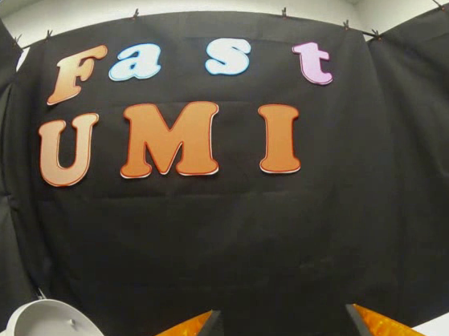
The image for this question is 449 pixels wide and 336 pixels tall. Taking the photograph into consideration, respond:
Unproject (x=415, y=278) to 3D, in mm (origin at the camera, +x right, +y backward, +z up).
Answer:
(890, -895, -580)

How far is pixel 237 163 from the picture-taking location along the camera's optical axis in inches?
41.69

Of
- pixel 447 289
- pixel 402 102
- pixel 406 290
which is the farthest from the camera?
pixel 402 102

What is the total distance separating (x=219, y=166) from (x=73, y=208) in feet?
2.180

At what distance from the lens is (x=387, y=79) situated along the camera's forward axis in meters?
1.261

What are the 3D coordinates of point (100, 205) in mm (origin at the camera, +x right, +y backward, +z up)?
(-516, -991, -152)

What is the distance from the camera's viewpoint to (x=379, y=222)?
1.032m

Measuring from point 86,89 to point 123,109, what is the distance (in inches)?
10.49

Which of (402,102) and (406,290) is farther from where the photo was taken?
(402,102)

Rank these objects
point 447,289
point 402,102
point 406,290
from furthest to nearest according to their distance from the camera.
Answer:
1. point 402,102
2. point 406,290
3. point 447,289

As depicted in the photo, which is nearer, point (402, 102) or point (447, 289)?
point (447, 289)

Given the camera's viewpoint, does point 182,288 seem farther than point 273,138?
No

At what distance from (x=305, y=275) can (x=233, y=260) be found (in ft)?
1.050

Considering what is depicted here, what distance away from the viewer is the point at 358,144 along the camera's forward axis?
1148 millimetres

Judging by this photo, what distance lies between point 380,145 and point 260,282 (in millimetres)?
946

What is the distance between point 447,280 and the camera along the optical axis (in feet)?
2.432

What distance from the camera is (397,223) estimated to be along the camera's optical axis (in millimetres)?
1033

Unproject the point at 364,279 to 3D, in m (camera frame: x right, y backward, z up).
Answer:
(0.618, -0.961, -0.572)

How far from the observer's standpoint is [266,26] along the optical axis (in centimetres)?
130.4

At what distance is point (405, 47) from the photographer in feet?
3.711

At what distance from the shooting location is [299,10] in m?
1.406

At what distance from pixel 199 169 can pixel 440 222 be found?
1084 millimetres

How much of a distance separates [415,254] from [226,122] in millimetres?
1123
